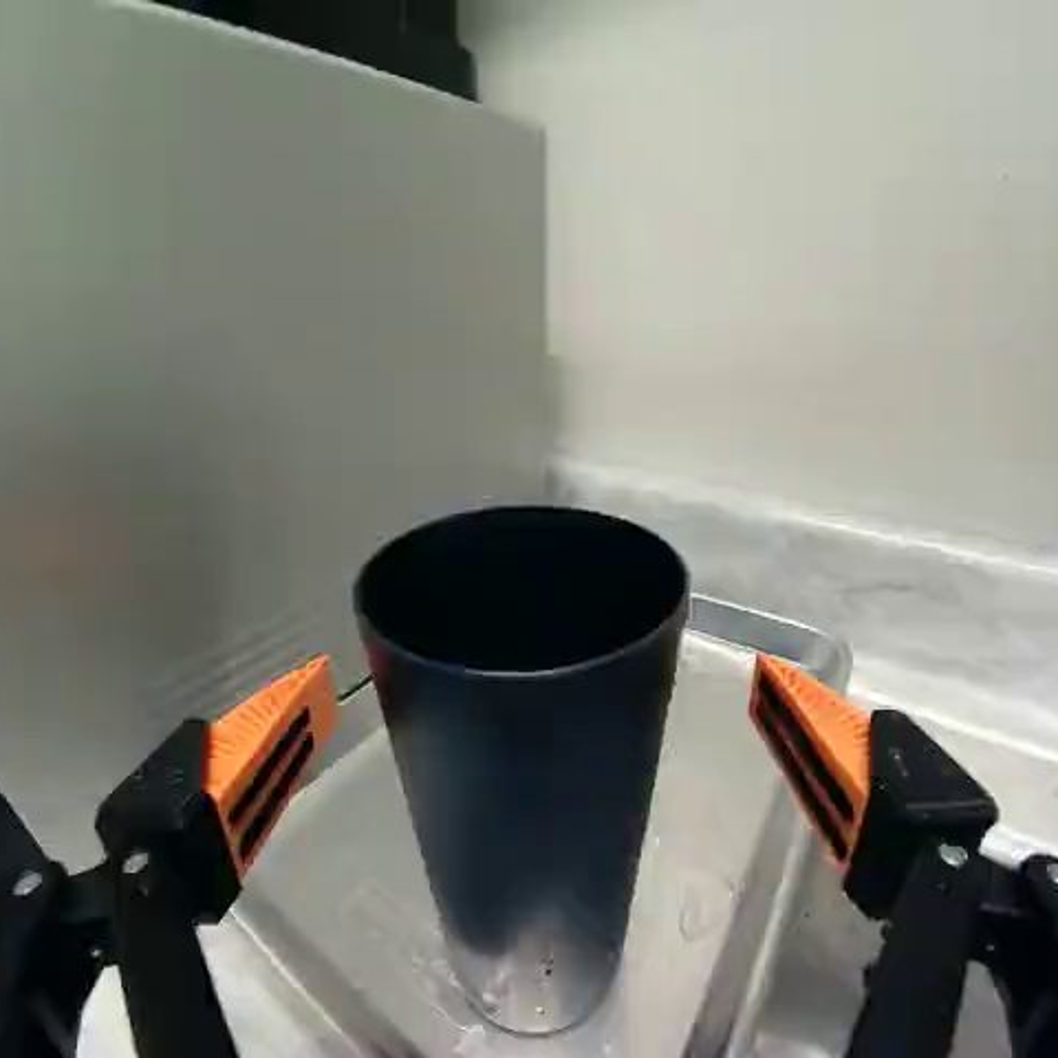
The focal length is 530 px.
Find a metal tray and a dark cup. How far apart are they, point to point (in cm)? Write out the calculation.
Metal tray: at (338, 904), depth ≈ 22.6 cm
Dark cup: at (521, 627), depth ≈ 18.8 cm
Gap in the image plane ≈ 14.9 cm
Depth gap = 22.6 - 18.8 = 3.8 cm
Distance = sqrt(gap in the image plane^2 + depth gap^2) = sqrt(14.9^2 + 3.8^2) = 15.4 cm
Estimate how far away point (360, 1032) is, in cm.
18.6
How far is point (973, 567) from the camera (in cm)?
31.6
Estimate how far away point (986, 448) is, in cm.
30.9
